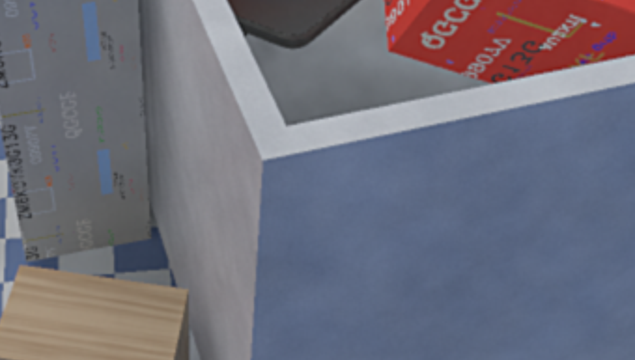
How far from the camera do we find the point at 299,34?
50.9 cm

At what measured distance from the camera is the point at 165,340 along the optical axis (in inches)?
17.67

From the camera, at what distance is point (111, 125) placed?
48.7cm

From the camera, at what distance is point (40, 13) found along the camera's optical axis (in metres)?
0.424

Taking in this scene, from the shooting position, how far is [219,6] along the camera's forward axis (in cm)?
35.5

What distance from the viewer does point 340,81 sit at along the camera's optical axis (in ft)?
2.000

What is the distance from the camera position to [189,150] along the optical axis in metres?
0.424

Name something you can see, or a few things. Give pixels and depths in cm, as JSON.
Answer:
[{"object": "block", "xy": [92, 359], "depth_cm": 43.9}]

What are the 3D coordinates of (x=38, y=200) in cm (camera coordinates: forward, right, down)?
(51.0, -14.0, 1.1)

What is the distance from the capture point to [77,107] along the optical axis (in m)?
0.471
